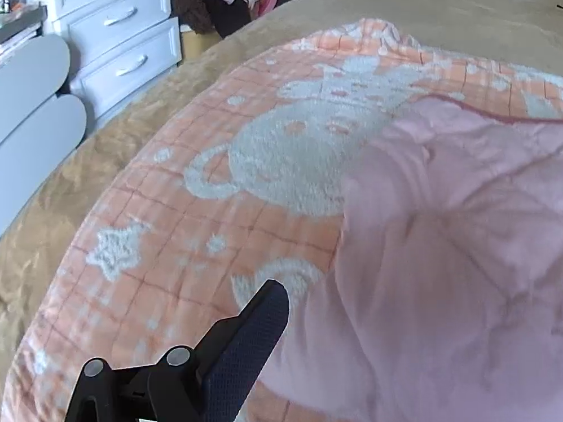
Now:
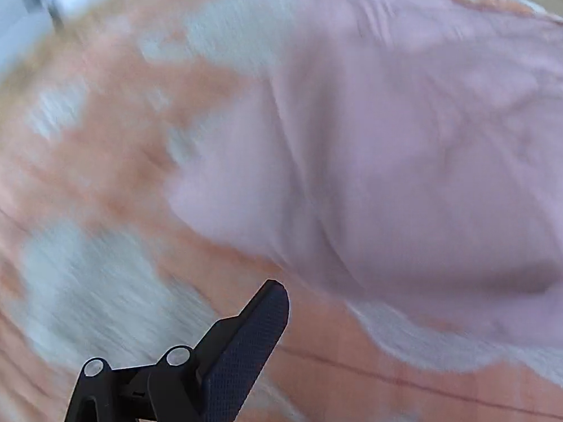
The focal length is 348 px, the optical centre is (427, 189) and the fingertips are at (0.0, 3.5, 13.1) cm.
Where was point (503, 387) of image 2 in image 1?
out of view
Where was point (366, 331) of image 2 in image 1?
out of view
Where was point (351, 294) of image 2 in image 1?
out of view
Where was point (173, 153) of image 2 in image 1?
[237, 299]
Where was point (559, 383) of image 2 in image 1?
out of view
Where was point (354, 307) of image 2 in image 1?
out of view
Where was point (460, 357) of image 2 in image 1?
out of view
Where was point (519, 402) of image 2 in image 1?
out of view
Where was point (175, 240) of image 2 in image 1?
[262, 394]
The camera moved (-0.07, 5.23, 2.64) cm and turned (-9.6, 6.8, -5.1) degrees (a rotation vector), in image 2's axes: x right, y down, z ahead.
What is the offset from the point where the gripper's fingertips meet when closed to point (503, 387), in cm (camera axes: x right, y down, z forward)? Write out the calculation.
Match in image 1: out of view, so can't triangulate
Depth by eye: about 14.0 cm
Right of the camera: about 3.5 cm
Down from the camera: about 9.2 cm
From the fingertips = (right, down, depth) - fingertips = (3.5, 9.2, 14.0) - (0.0, 3.5, 13.1) = (3.5, 5.7, 0.9) cm
Between the fingers? no
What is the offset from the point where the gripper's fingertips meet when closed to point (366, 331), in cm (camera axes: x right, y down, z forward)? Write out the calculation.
Match in image 1: out of view, so can't triangulate
Depth by eye: about 13.9 cm
Right of the camera: about -2.6 cm
Down from the camera: about 6.1 cm
From the fingertips = (right, down, depth) - fingertips = (-2.6, 6.1, 13.9) - (0.0, 3.5, 13.1) = (-2.6, 2.6, 0.8) cm
Between the fingers? no
